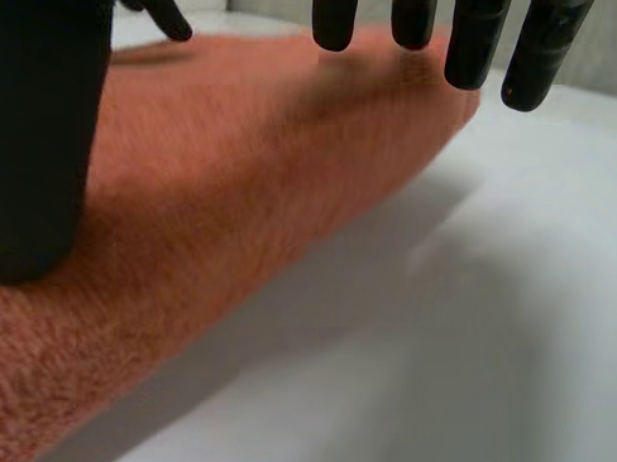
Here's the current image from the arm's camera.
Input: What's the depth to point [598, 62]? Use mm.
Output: I'd say 525 millimeters.
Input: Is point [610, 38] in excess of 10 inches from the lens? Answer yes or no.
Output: Yes.
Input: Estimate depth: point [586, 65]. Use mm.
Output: Point [586, 65] sits about 533 millimeters away.
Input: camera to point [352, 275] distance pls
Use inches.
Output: I'd estimate 10.7 inches.
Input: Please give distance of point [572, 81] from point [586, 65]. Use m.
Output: Around 0.021 meters, point to point.
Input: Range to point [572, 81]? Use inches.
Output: That's 21.5 inches.
